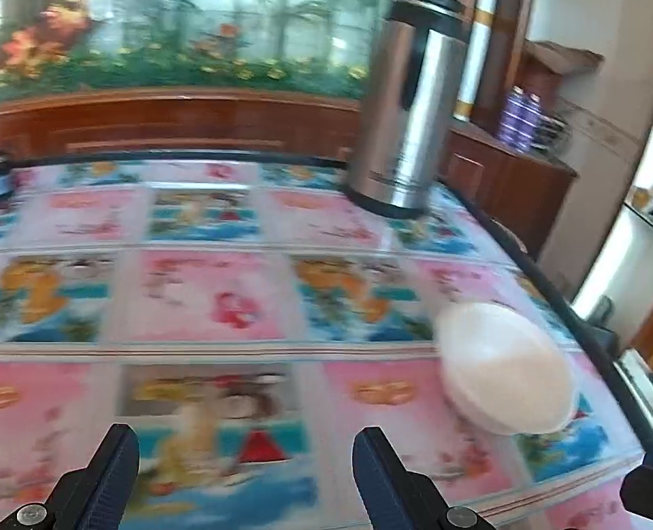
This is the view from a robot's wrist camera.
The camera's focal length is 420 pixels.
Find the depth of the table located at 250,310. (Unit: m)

Estimated at 0.341 m.

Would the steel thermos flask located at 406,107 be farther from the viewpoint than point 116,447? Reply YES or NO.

YES

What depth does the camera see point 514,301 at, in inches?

17.8 in, roughly.

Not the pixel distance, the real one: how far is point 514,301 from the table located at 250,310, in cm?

Roughly 30.4 cm.

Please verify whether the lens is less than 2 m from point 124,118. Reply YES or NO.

YES

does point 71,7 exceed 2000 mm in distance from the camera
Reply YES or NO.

NO

